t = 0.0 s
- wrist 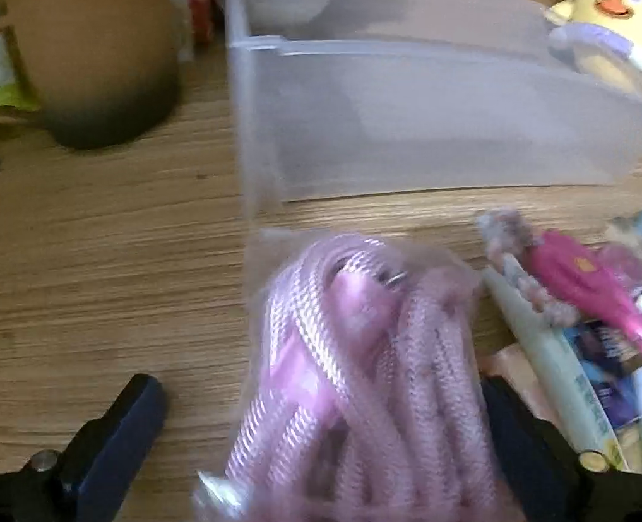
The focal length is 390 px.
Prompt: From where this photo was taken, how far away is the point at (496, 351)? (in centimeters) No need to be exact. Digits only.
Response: 13

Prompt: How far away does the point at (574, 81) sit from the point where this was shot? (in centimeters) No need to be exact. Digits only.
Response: 13

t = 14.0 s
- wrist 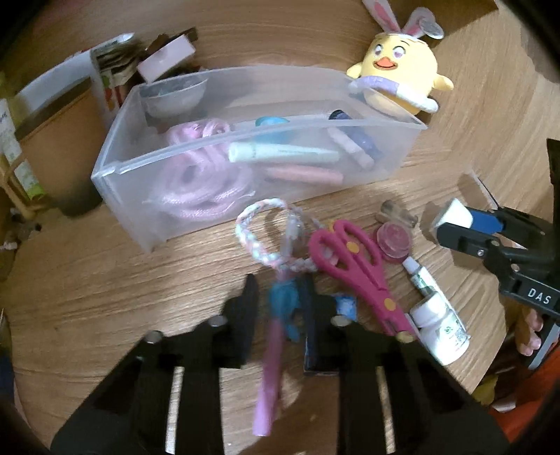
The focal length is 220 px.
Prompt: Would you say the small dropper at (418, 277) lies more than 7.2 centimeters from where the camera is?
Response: yes

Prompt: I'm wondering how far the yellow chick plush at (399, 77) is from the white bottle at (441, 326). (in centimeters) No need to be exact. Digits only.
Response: 35

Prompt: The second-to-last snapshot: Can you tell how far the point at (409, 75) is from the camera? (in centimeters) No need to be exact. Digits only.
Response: 12

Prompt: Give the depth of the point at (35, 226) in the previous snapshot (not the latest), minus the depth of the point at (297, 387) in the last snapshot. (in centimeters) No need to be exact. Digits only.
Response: 5

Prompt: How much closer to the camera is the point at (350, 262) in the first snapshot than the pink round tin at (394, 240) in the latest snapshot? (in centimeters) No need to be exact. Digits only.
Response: 3

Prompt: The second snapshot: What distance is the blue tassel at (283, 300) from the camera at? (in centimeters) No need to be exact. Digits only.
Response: 12

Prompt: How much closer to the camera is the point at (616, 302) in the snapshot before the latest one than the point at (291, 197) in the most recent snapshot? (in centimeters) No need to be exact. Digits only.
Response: 5

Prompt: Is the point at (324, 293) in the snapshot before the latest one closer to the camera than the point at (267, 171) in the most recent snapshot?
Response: yes

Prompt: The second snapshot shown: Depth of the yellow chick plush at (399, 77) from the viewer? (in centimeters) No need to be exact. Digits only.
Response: 25

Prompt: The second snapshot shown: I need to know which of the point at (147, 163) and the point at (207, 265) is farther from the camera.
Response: point at (207, 265)

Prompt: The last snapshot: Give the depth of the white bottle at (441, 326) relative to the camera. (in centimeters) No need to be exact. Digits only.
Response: 10

